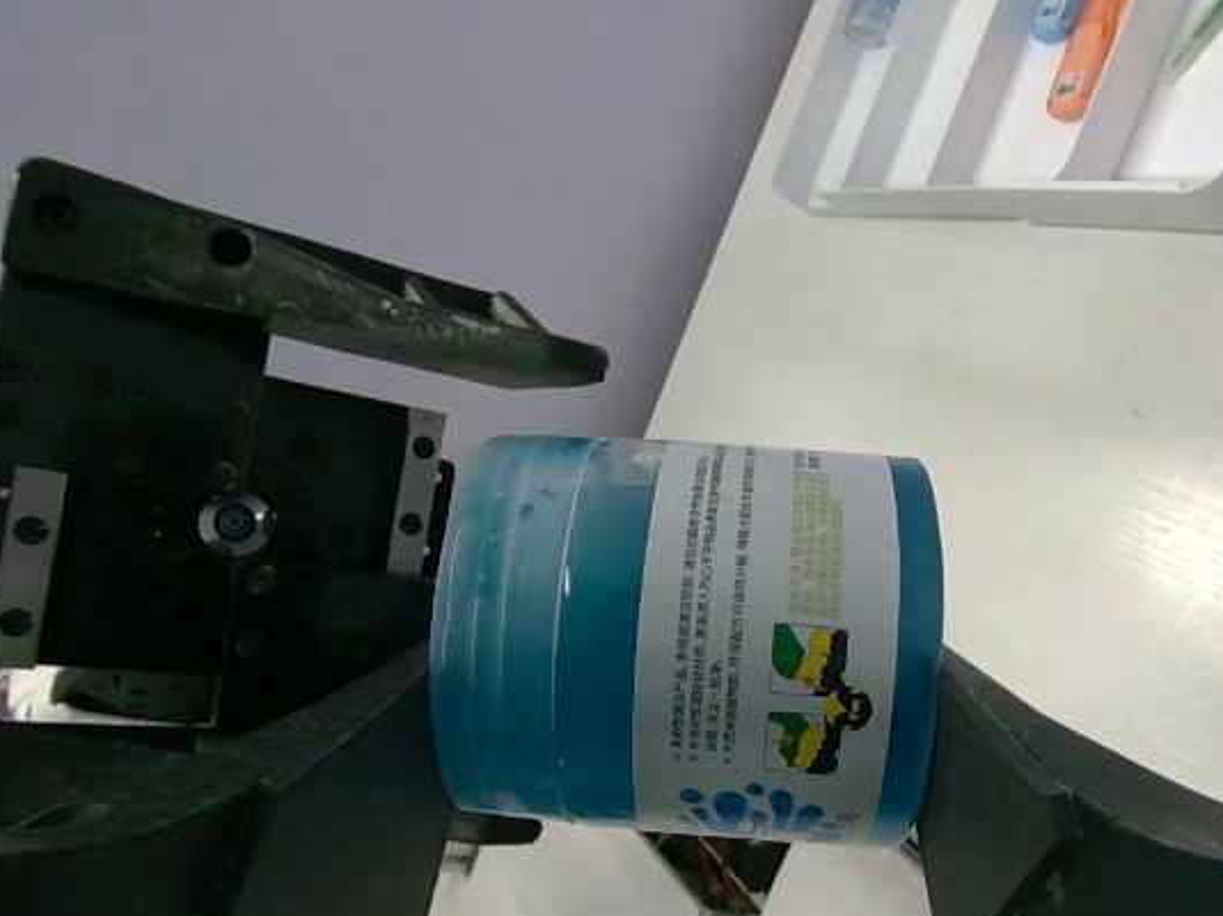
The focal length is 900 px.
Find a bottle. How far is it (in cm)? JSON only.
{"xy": [690, 633], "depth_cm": 12.0}
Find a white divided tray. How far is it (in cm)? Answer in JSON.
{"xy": [930, 124], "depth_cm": 58.3}
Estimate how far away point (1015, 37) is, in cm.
52.9
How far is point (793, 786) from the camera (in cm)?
12.4
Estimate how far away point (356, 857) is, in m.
0.102
